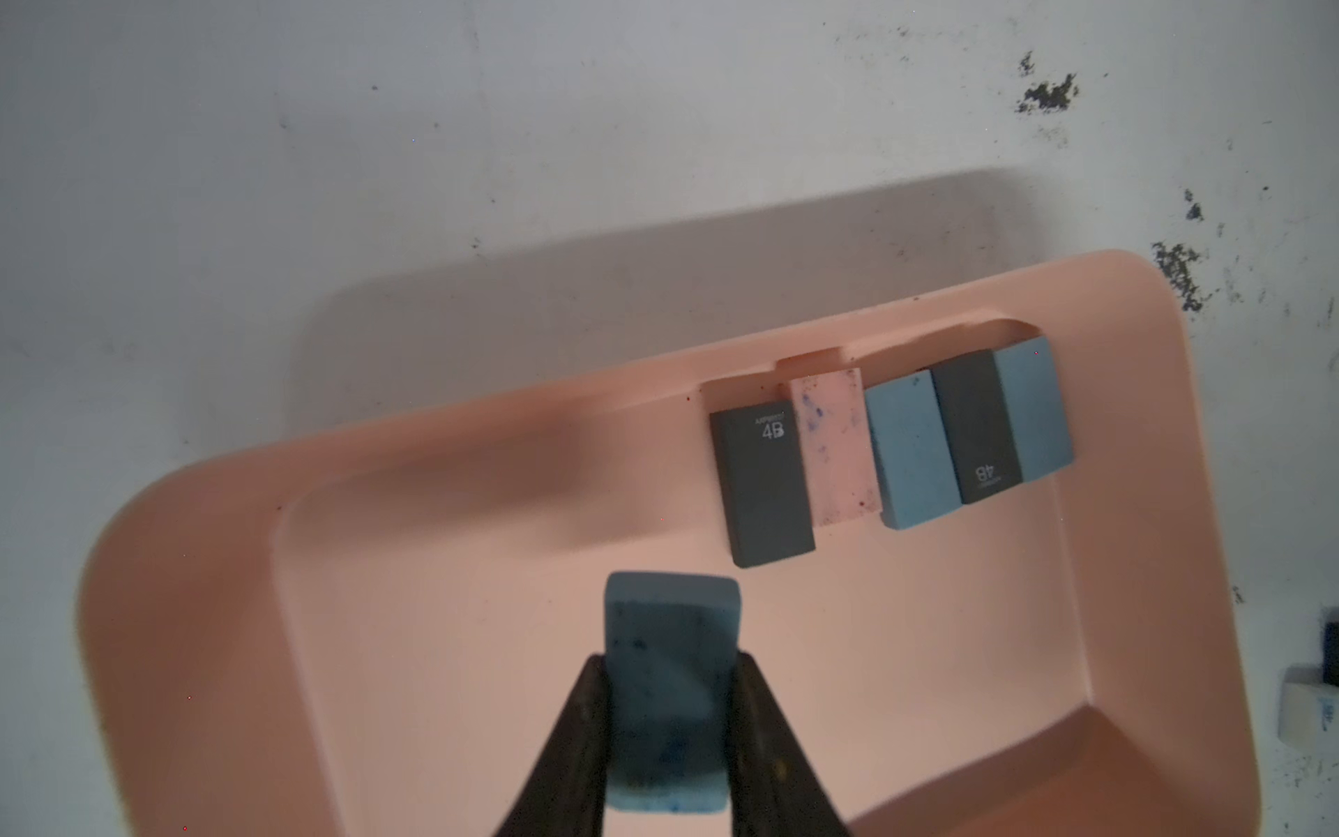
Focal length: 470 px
Query: Is the black eraser at pixel 755,440 too wide for the fingers, given they open to 4 centimetres? True or false?
Result: false
Query: Relative to the speckled blue eraser at pixel 918,483, where is the black eraser at pixel 755,440 along the camera's left/right, up/down and forward/back axes?
Result: left: 5.5 centimetres, then up: 1.4 centimetres, then back: 1.2 centimetres
